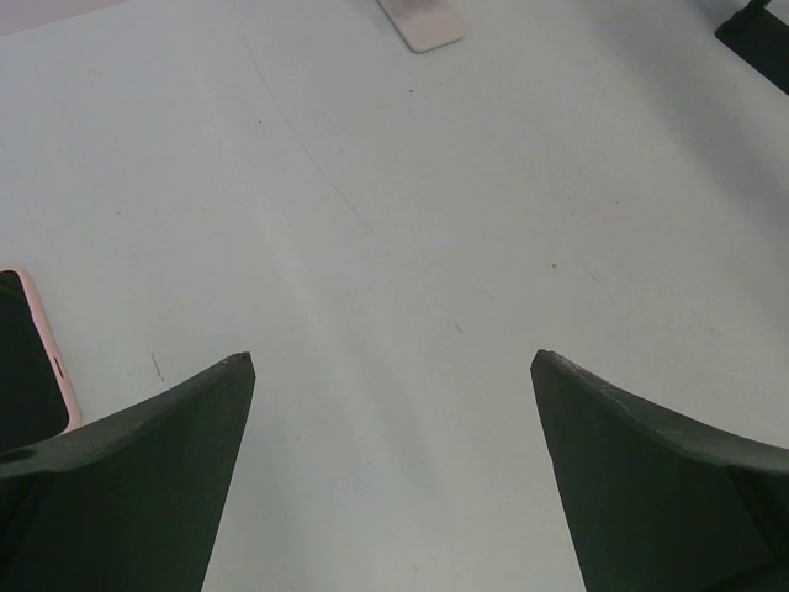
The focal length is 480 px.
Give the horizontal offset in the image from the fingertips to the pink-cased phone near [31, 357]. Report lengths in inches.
10.9 inches to the left
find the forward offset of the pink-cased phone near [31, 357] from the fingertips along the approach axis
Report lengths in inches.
approx. 4.6 inches
